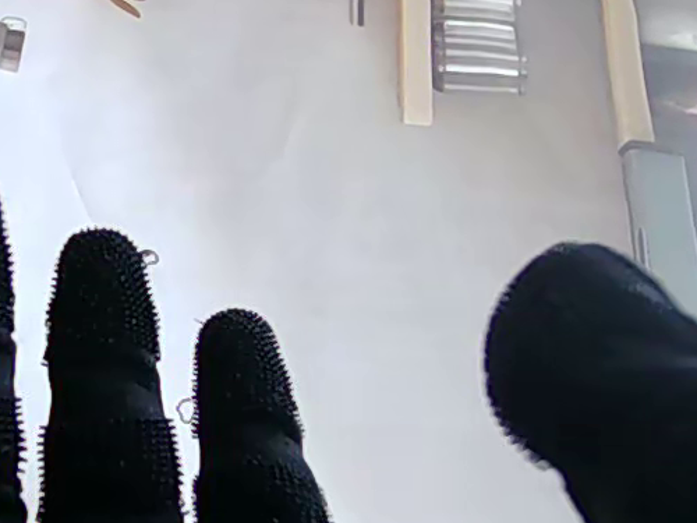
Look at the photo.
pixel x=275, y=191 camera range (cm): 68.8
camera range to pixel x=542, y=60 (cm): 80.1
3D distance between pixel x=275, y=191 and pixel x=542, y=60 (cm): 29.1
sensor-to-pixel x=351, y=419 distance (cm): 64.5
